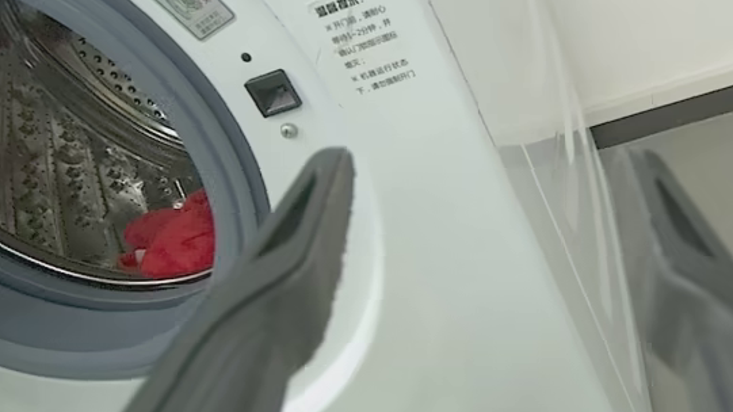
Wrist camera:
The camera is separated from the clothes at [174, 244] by 62.5 cm.
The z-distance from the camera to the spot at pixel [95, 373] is 53.2 cm.
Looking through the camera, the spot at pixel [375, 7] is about 28.6 cm away.
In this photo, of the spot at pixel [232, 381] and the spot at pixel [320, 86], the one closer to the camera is the spot at pixel [232, 381].
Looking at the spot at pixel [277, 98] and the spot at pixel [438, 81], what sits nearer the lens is the spot at pixel [438, 81].
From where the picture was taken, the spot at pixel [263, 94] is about 34.9 cm away.
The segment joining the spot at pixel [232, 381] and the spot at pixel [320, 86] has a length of 27.2 cm.
